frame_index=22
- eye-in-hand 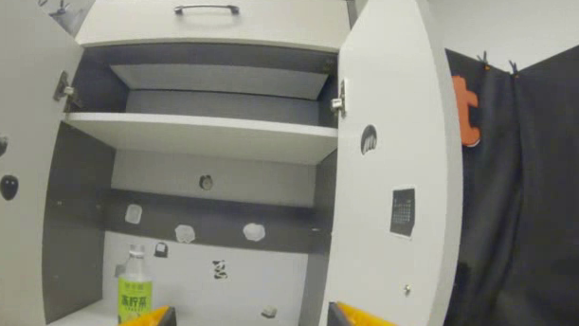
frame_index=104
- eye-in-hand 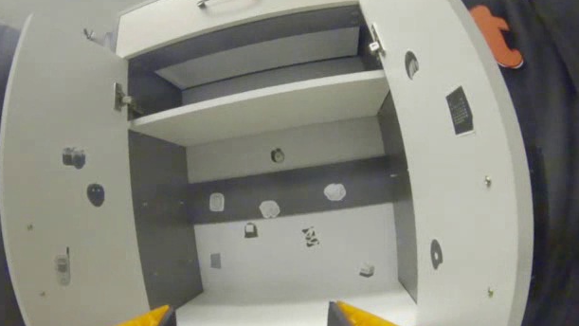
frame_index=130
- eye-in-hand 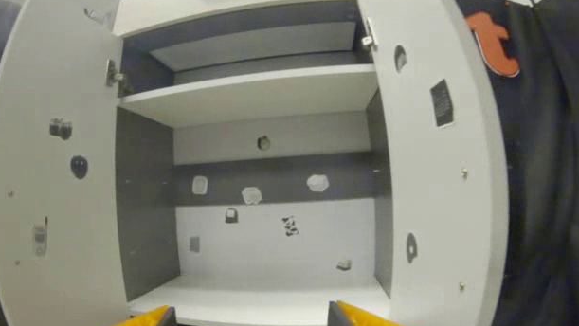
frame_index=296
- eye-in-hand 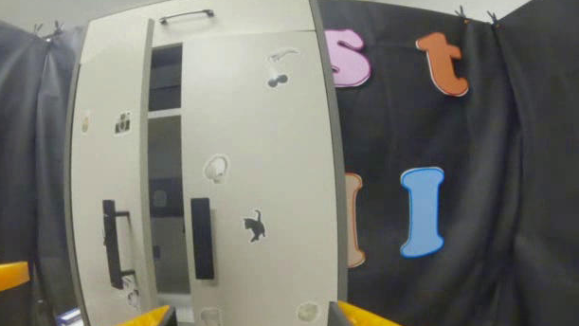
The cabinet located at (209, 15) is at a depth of 55 centimeters.
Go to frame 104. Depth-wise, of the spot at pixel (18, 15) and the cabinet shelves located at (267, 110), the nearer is the cabinet shelves located at (267, 110).
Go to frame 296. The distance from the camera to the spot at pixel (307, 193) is 51 centimeters.
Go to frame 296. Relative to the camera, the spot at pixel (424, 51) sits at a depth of 95 centimeters.
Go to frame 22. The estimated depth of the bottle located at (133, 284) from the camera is 38 centimeters.
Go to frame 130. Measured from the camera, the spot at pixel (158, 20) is 49 centimeters away.
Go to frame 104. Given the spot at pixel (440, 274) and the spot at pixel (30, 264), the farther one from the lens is the spot at pixel (440, 274).
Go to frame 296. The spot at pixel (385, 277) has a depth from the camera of 88 centimeters.
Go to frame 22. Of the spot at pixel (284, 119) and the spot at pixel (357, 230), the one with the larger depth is the spot at pixel (284, 119).
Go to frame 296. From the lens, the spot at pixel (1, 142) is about 58 centimeters away.
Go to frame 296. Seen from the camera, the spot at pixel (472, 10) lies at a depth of 118 centimeters.
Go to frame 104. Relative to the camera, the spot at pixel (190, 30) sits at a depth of 50 centimeters.
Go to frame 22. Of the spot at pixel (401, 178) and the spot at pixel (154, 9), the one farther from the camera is the spot at pixel (154, 9).
